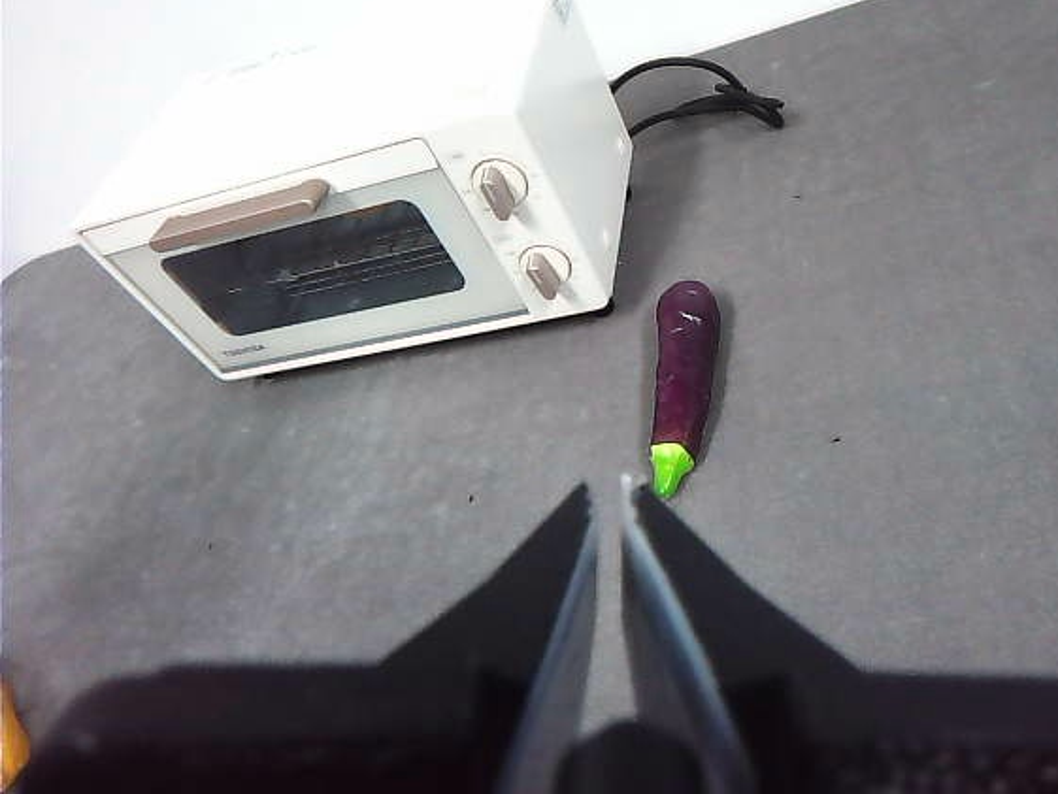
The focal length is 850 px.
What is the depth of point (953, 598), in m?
0.43
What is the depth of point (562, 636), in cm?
8.8
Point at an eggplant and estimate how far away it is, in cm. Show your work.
Pixel: (685, 361)
Edge pixels: (655, 389), (712, 391)
Size in pixels = √((712 - 655)² + (391 - 389)²) = 57 px
True size ≈ 3.7 cm
Distance from the camera = focal length · true size / size in pixels = 850 · 3.7 / 57 = 55.2 cm
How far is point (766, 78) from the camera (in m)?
0.82
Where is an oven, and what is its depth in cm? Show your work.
Pixel: (359, 208)
Edge pixels: (77, 228), (622, 126)
Size in pixels = √((622 - 77)² + (228 - 126)²) = 554 px
True size ≈ 41.3 cm
Distance from the camera = focal length · true size / size in pixels = 850 · 41.3 / 554 = 63.4 cm
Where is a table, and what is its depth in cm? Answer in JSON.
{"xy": [979, 266], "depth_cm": 56.8}
